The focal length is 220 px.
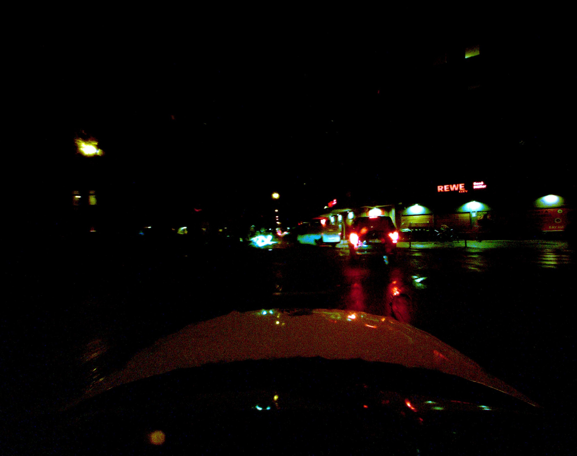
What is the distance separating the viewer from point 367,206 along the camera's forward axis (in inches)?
849

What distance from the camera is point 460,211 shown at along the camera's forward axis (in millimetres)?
18559

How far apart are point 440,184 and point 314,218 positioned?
23.0 metres

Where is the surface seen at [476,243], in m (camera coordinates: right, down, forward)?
(13.30, 1.16, 15.61)

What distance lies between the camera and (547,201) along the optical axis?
1660cm

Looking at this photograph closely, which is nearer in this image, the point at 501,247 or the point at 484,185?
the point at 501,247

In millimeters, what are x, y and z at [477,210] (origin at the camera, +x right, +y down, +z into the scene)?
(15552, -1383, 18133)

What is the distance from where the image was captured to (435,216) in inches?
757

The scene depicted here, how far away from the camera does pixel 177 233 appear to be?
29.2 metres

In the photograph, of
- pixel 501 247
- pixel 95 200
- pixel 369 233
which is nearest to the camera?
pixel 369 233

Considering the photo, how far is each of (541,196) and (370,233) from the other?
18.0 meters

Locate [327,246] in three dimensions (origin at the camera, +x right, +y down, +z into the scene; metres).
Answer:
(2.81, 1.54, 17.26)

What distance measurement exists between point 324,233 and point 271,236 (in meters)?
22.0

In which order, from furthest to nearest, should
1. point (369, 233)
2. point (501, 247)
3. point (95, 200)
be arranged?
point (95, 200) → point (501, 247) → point (369, 233)

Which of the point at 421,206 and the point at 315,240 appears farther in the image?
the point at 421,206

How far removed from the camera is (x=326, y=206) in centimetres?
2994

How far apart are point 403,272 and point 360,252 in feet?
6.65

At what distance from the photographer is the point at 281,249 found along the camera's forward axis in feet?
49.5

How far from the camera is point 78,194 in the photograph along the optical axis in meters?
26.0

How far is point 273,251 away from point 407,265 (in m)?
7.81

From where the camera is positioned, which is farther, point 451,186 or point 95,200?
point 95,200

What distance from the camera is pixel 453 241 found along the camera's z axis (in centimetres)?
1757

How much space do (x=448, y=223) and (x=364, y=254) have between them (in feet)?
43.7
